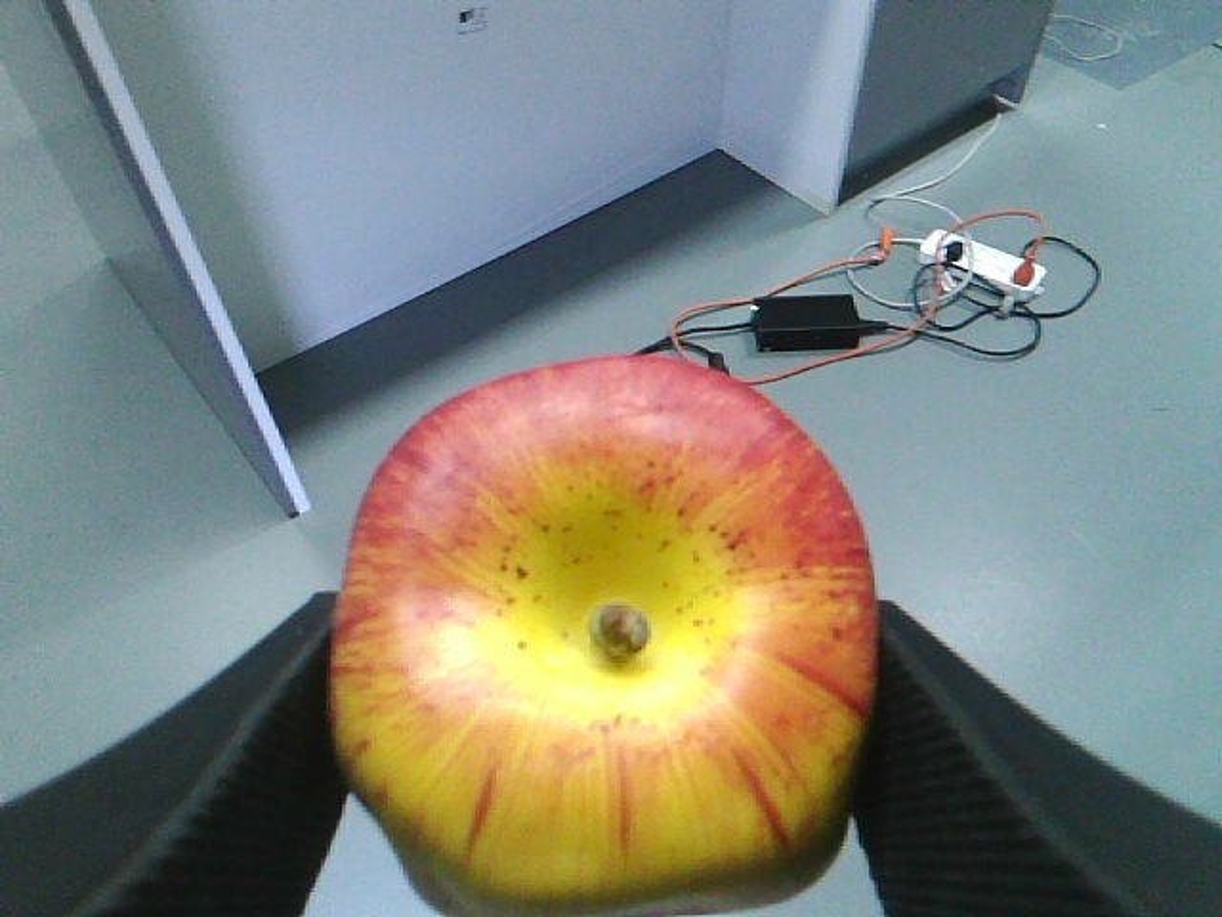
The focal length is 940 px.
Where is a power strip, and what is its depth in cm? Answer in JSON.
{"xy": [995, 266], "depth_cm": 171.0}
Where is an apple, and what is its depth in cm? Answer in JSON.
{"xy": [604, 654], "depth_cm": 10.1}
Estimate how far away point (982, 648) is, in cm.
125.1
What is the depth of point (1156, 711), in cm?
119.4
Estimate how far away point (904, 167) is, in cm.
198.0
